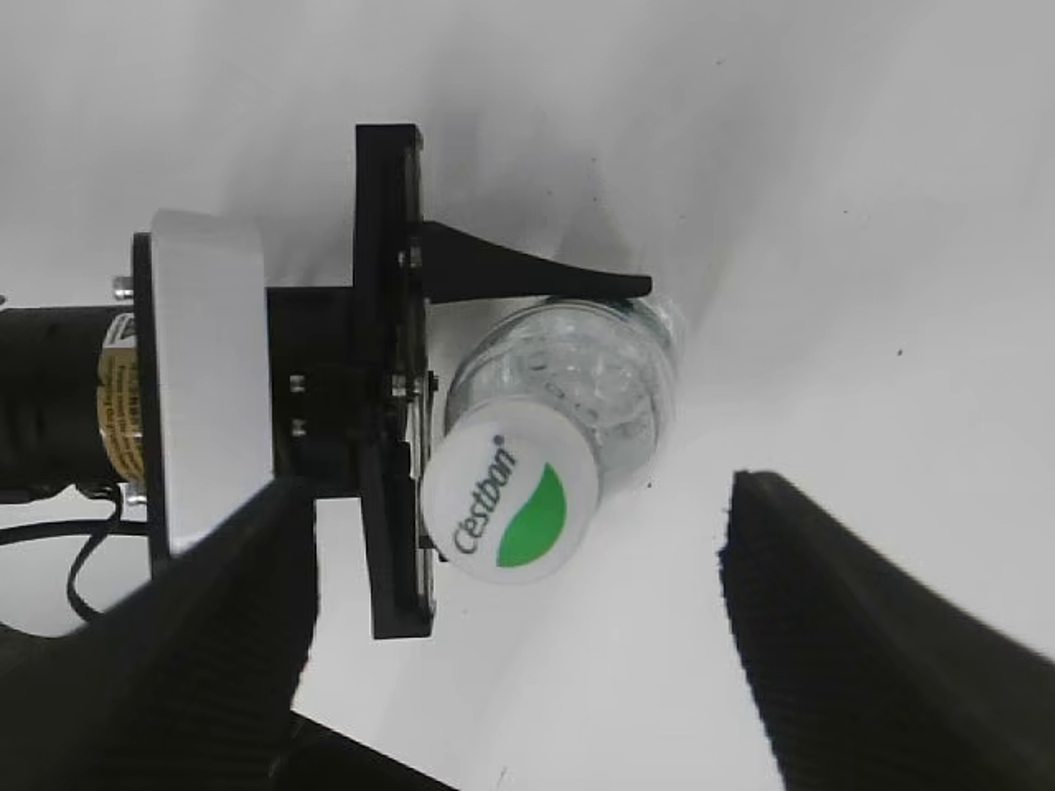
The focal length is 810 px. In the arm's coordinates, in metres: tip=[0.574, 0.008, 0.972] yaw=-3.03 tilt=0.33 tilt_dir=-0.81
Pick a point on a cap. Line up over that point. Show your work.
Cap: at (498, 496)
Spot straight below the gripper: (547, 489)
Gap right in the picture ~ -0.008 m
Gap up in the picture ~ -0.001 m
Picture right, in the arm's axes = (cos(yaw), sin(yaw)) = (cos(-3.03), sin(-3.03)) = (-0.994, -0.111)
Picture up, in the arm's axes = (-sin(yaw), cos(yaw)) = (0.111, -0.994)
Move = gap right * picture right + gap up * picture up = -0.008 * (-0.994, -0.111) + (-0.001) * (0.111, -0.994) = (0.008, 0.002) m
Target = tip + move = (0.574, 0.008) + (0.008, 0.002) = (0.582, 0.010) m
Length of the move = sqrt(0.008**2 + 0.002**2) = 0.008 m
Lined up already (within 0.02 m)? 0.008 < 0.02, so yes
